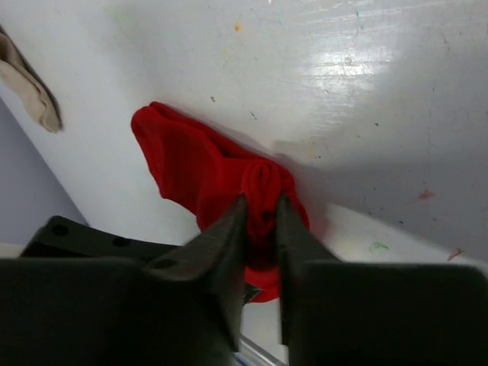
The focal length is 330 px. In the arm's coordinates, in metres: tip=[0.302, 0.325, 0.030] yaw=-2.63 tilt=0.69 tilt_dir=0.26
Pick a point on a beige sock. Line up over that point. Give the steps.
Beige sock: pixel (39, 106)
Spot straight below the gripper: (263, 203)
Gap right in the picture ~ -0.299 m
Gap up in the picture ~ -0.063 m (as if seen from straight overhead; perspective puts the point's pixel above the landing spot)
Picture right, in the arm's axes = (cos(yaw), sin(yaw)) = (cos(-2.63), sin(-2.63)) = (-0.872, -0.490)
Picture up, in the arm's axes = (-sin(yaw), cos(yaw)) = (0.490, -0.872)
Move = gap right * picture right + gap up * picture up = -0.299 * (-0.872, -0.490) + (-0.063) * (0.490, -0.872) = (0.230, 0.201) m
Target = tip + move = (0.302, 0.325) + (0.230, 0.201) = (0.532, 0.526) m
Length of the move = sqrt(0.230**2 + 0.201**2) = 0.305 m
Lined up already (within 0.02 m)? 0.305 >= 0.02, so no
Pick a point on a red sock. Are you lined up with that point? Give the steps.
Red sock: pixel (200, 169)
Spot straight below the gripper: (263, 203)
Gap right in the picture ~ -0.052 m
Gap up in the picture ~ -0.012 m (as if seen from straight overhead; perspective puts the point's pixel above the landing spot)
Picture right, in the arm's axes = (cos(yaw), sin(yaw)) = (cos(-2.63), sin(-2.63)) = (-0.872, -0.490)
Picture up, in the arm's axes = (-sin(yaw), cos(yaw)) = (0.490, -0.872)
Move = gap right * picture right + gap up * picture up = -0.052 * (-0.872, -0.490) + (-0.012) * (0.490, -0.872) = (0.039, 0.036) m
Target = tip + move = (0.302, 0.325) + (0.039, 0.036) = (0.341, 0.361) m
Length of the move = sqrt(0.039**2 + 0.036**2) = 0.053 m
Lined up (within 0.02 m)? 0.053 >= 0.02, so no
